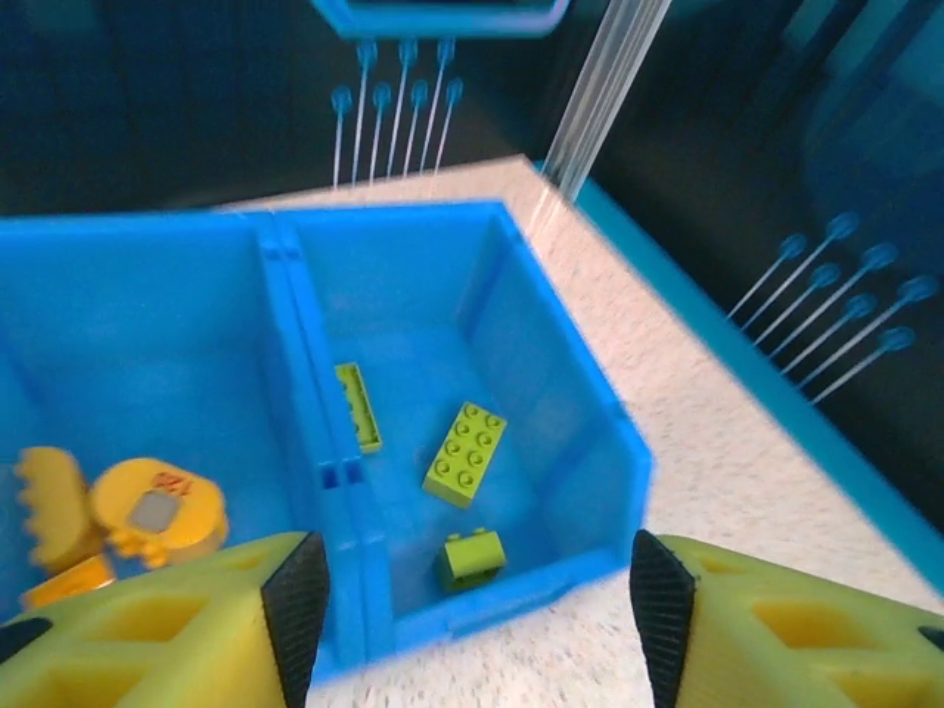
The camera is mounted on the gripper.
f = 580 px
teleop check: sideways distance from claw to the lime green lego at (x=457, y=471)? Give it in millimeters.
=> left 14 mm
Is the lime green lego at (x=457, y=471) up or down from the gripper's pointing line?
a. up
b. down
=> b
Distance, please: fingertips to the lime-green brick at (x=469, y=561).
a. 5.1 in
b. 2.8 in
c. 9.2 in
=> c
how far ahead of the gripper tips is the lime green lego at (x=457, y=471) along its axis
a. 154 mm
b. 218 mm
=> b
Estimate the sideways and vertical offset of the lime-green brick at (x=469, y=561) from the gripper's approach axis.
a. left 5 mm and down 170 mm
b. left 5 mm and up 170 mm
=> a
